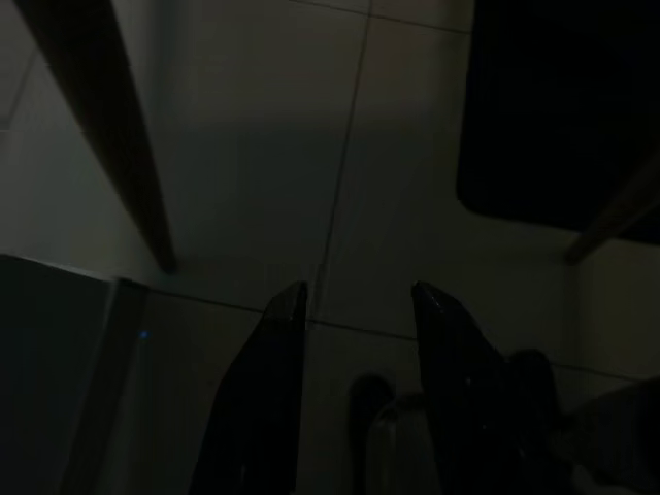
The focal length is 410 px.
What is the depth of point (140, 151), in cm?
35.5
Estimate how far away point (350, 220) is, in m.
0.694
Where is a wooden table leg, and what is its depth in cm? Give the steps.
Position in the image: (637, 198)
Edge pixels: (610, 203), (632, 223)
Span in pixels = sqrt((632 - 610)^2 + (223 - 203)^2) = 30 px
True span ≈ 3.7 cm
Depth = focal length * true span / span in pixels = 410 * 3.7 / 30 = 50.6 cm
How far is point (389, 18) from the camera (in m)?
0.781
